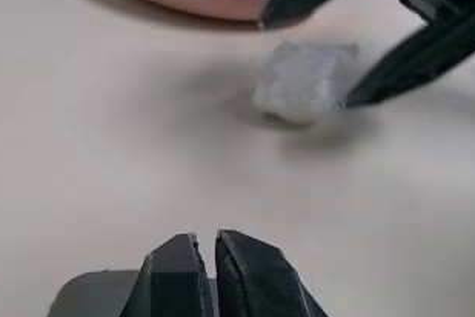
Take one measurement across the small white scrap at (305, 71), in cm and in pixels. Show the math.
True size ≈ 4.1 cm
Opposite edges: (291, 122), (313, 44)
Size in the image = √((313 − 291)² + (122 − 44)²) = 81 px
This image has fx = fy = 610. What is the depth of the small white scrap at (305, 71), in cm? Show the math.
Distance = focal length × true size / size in the image = 610 × 4.1 / 81 = 30.9 cm
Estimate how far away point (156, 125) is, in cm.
29.6
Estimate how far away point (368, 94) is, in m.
0.271
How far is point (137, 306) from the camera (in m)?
0.074
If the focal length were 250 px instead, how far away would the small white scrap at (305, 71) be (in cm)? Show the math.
Distance = focal length × true size / size in the image = 250 × 4.1 / 81 = 12.7 cm
